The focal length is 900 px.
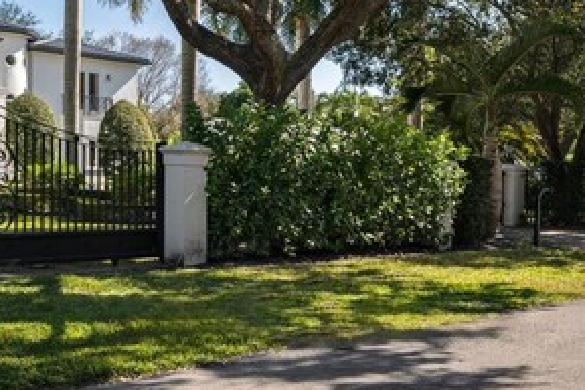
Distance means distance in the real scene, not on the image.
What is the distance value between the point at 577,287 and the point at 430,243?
3.75 m

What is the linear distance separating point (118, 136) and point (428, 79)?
9.31 meters

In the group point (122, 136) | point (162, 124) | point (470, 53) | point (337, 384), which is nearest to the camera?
point (337, 384)

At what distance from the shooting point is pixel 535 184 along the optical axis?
2259cm

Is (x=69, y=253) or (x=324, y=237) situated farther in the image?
(x=324, y=237)

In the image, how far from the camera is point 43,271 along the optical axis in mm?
10633

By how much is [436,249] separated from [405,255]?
1.13 meters

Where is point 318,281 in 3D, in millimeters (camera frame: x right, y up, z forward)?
(306, -1035, 10965)

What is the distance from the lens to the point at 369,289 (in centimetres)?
1062

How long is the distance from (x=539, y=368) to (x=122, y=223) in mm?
6071

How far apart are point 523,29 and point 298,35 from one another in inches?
286

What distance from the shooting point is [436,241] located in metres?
15.0

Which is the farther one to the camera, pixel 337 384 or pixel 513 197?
pixel 513 197

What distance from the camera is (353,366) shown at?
7037 mm

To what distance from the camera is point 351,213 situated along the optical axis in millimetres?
13371

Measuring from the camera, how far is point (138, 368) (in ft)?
21.6

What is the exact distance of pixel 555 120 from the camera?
2363 centimetres

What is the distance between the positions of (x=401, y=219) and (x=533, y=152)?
12.0 m

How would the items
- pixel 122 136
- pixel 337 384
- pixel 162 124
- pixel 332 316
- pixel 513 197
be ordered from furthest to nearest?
pixel 162 124
pixel 122 136
pixel 513 197
pixel 332 316
pixel 337 384

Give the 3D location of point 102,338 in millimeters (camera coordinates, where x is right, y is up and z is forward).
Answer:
(-1545, -1159, 7311)

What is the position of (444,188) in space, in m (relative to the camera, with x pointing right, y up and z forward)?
(2.43, 0.11, 14.70)

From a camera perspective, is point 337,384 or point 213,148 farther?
point 213,148

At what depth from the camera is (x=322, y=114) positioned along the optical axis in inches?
530
